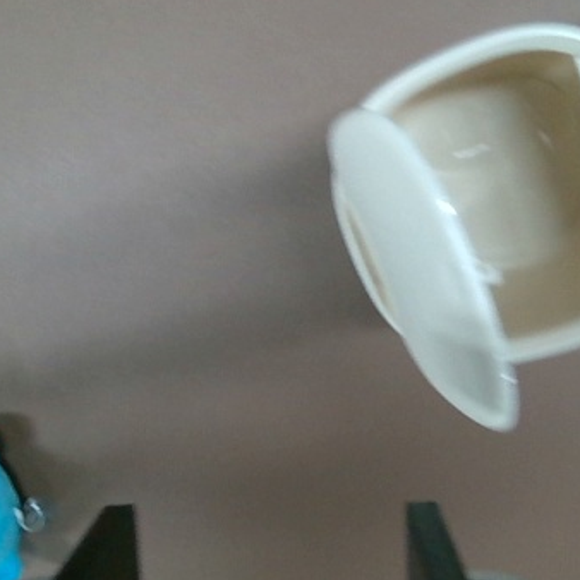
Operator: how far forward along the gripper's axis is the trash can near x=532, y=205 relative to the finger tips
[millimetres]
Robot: Something like 235 mm.
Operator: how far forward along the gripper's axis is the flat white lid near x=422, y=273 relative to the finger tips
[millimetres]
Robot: Something like 94 mm.
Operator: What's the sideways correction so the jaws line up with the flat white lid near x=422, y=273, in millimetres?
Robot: About 47 mm to the right.
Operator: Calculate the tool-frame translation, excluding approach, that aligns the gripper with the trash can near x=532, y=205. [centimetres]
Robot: You'd move 13.1 cm to the right and 6.9 cm up.
